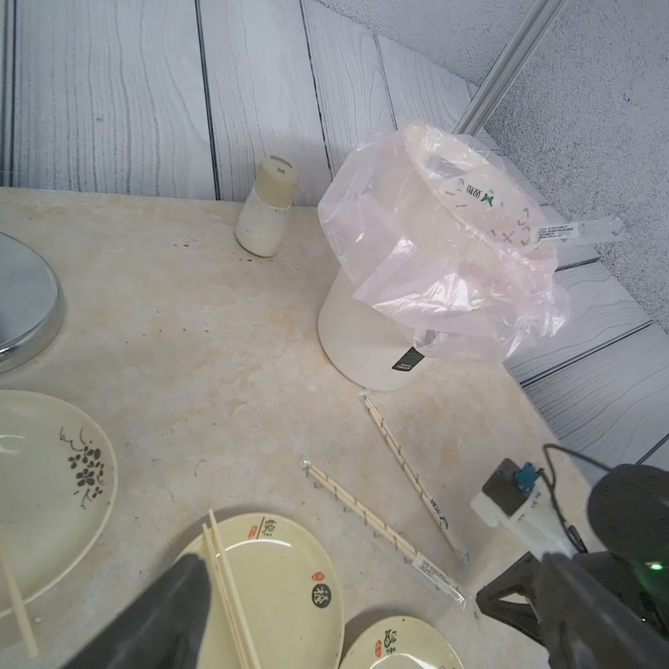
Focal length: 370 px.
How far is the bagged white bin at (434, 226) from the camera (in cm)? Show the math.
Physical size ≈ 20.1 cm
Opposite edges: (394, 132), (455, 359)
Apparent size = √((455 − 394)² + (359 − 132)²) = 235 px
Distance from the camera = focal length × physical size ÷ apparent size = 370 × 20.1 ÷ 235 = 31.6 cm
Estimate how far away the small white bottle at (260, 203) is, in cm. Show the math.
Physical size ≈ 5.1 cm
Opposite edges: (247, 198), (286, 213)
Apparent size = √((286 − 247)² + (213 − 198)²) = 42 px
Distance from the camera = focal length × physical size ÷ apparent size = 370 × 5.1 ÷ 42 = 44.9 cm
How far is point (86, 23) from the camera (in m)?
0.35
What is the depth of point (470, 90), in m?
0.66
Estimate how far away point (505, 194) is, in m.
0.42
